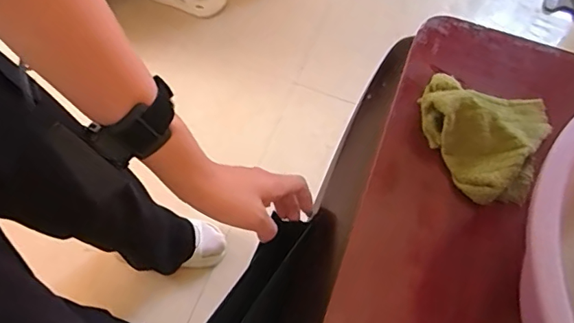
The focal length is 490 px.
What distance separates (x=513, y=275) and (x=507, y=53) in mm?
241

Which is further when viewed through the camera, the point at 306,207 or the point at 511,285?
the point at 306,207

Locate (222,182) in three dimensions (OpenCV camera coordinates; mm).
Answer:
(-54, 18, 417)

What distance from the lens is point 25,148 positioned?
0.50 m

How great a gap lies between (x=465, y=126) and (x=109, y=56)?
0.31 meters

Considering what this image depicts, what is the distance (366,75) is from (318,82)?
0.14m

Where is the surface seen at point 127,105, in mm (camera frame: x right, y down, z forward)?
(-116, -41, 358)

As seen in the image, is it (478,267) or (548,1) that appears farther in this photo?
(548,1)

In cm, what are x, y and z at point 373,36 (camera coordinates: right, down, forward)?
(28.1, -40.6, 159.9)

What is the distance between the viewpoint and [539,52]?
53.1 cm

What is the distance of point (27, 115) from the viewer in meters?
0.50

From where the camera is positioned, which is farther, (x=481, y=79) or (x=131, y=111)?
(x=481, y=79)

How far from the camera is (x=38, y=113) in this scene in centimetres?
51.5

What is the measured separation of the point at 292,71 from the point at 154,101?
1130mm

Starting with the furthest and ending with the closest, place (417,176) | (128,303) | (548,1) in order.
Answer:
(548,1)
(128,303)
(417,176)

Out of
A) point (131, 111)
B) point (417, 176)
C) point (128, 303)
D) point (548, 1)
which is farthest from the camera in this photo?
point (548, 1)

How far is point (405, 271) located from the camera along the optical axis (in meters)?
0.43

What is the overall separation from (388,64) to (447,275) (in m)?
0.26

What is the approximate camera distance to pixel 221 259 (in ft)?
3.86

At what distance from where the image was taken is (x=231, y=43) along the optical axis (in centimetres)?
151.0

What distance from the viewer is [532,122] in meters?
0.49

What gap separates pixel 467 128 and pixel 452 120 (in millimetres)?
23

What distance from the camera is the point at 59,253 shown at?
3.632 feet
